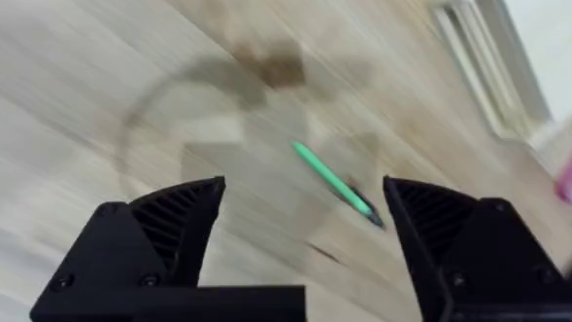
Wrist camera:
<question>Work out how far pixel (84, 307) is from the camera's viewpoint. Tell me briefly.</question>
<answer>Roughly 123 millimetres from the viewpoint.</answer>
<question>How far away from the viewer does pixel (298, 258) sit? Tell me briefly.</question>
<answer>379 millimetres or so.</answer>
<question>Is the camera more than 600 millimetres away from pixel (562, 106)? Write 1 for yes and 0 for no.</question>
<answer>0</answer>
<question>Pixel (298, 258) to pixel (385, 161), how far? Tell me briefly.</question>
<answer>Just about 137 millimetres.</answer>
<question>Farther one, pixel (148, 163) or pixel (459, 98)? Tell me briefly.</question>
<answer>Pixel (459, 98), I'd say.</answer>
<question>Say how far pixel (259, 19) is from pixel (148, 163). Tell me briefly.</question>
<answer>Roughly 159 millimetres.</answer>
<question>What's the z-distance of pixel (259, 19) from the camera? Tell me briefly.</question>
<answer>308 millimetres from the camera.</answer>
